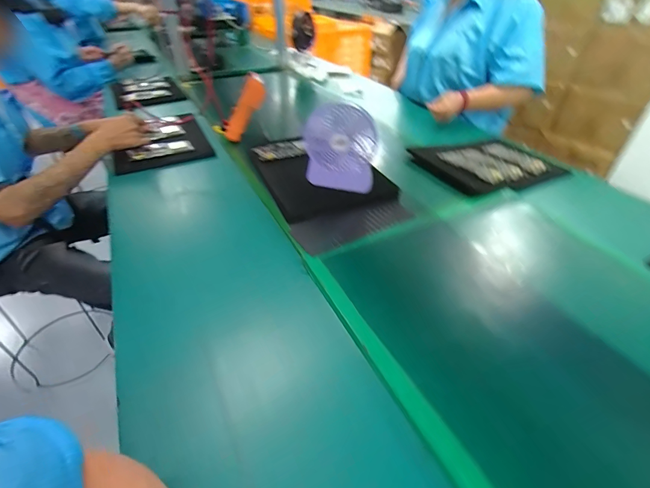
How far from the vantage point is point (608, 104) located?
1126 mm

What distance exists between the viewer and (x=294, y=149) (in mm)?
826

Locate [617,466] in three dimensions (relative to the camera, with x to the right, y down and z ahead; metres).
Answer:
(0.292, 0.222, 0.339)

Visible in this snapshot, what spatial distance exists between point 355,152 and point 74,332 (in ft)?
3.99

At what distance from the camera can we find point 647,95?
1025 mm

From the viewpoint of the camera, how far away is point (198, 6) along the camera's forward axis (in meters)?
1.76

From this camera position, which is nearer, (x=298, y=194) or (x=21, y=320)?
(x=298, y=194)

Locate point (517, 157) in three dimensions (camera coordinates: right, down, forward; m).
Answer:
(0.476, -0.214, 0.841)

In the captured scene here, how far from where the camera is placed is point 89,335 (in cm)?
121.8

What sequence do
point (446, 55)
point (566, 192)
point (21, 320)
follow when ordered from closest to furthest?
1. point (566, 192)
2. point (446, 55)
3. point (21, 320)

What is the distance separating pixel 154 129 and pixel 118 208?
9.60 inches

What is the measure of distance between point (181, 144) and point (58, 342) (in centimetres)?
86.7

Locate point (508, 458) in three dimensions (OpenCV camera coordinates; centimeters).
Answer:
(20.3, 23.7, 37.6)

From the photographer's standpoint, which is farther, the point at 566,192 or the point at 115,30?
the point at 115,30

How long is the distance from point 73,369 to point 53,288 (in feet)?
1.53

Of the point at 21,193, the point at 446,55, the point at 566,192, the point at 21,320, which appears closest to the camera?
the point at 21,193

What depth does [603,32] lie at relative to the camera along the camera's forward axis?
1048 mm

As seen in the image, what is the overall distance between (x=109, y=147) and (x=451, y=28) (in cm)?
101.2

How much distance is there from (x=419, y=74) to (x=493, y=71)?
0.789ft

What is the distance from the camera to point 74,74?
46.35 inches

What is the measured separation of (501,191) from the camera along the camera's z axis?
727 millimetres

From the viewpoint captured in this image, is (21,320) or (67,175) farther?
(21,320)

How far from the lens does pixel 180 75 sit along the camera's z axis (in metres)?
1.35
